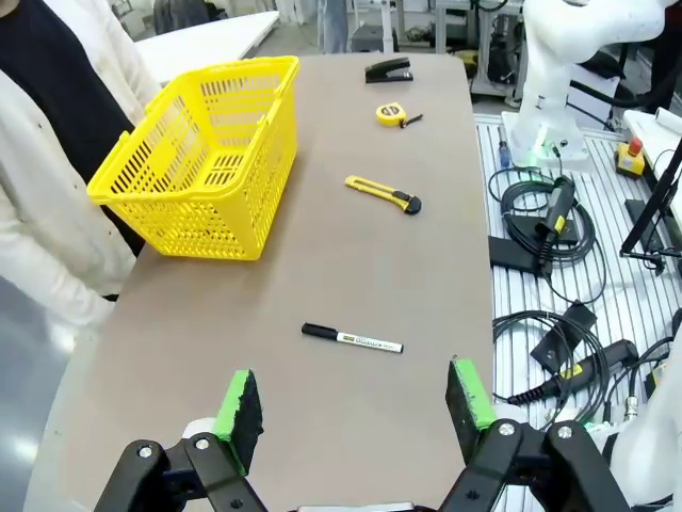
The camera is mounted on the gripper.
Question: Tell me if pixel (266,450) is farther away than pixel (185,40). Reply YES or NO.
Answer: NO.

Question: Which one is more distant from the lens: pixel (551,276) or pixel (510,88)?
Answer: pixel (510,88)

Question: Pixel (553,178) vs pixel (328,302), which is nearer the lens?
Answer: pixel (328,302)

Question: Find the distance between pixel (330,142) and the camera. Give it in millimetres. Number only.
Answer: 758

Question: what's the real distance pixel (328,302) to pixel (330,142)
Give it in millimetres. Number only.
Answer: 367

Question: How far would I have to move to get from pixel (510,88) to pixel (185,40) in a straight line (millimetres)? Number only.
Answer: 1969

